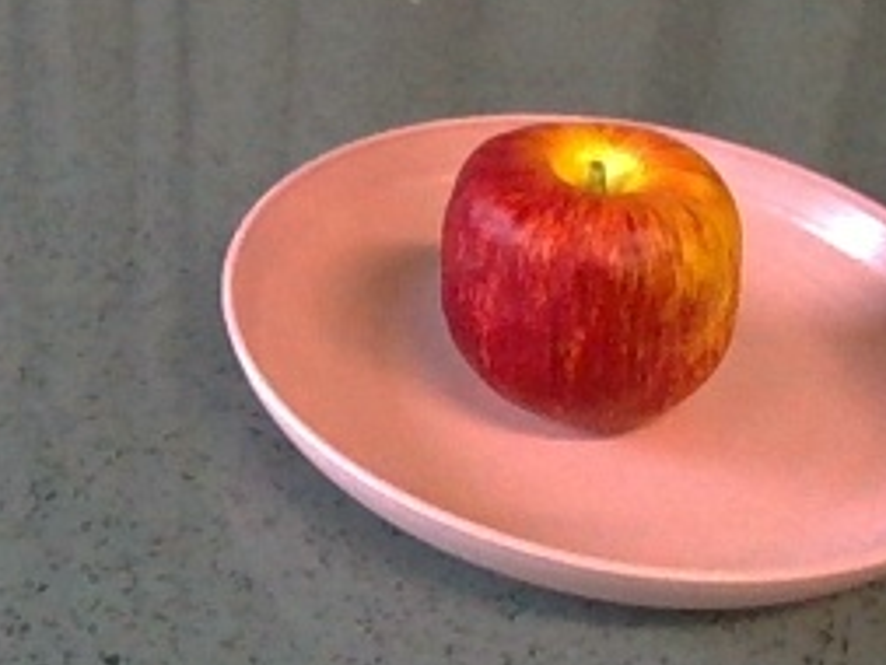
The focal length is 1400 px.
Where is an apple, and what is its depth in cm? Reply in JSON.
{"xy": [590, 236], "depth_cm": 30.2}
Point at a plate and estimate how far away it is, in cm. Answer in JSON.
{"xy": [863, 411], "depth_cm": 34.4}
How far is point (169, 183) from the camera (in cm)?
45.1
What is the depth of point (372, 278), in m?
0.390
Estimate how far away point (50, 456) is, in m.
0.333
